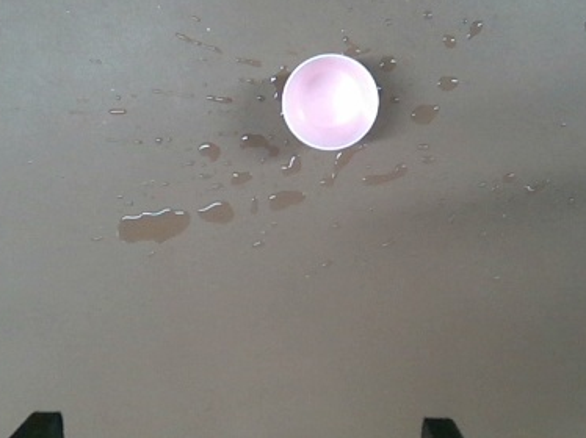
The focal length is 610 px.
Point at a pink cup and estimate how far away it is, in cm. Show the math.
Location: (331, 91)
Endpoints: (282, 101), (378, 101)
Span in pixels = 378 - 282 = 96 px
Physical span ≈ 7.7 cm
Distance = focal length * physical span / span in pixels = 610 * 7.7 / 96 = 48.9 cm
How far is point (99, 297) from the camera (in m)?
0.626
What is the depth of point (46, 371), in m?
0.650
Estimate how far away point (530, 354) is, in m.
0.625
